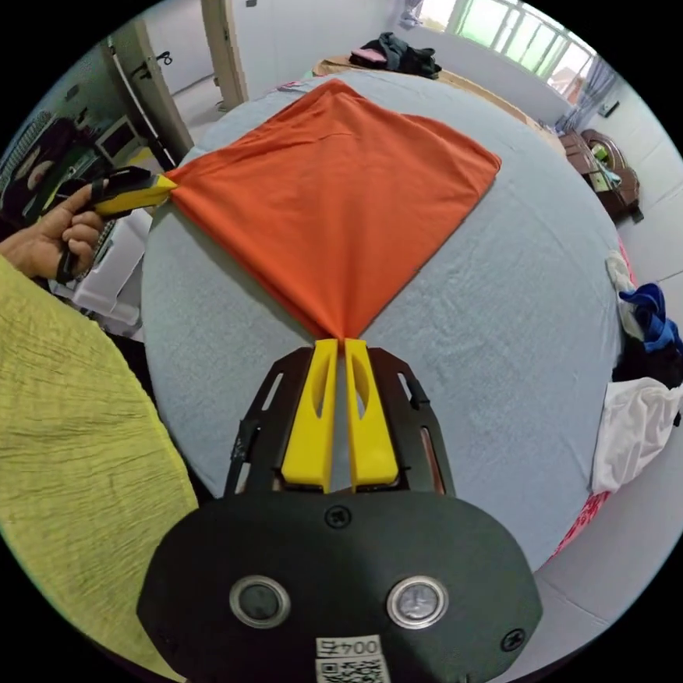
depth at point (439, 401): 28 centimeters
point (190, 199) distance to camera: 29 centimeters
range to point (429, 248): 30 centimeters
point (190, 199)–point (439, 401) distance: 53 centimeters
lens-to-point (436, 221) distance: 31 centimeters
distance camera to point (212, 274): 29 centimeters
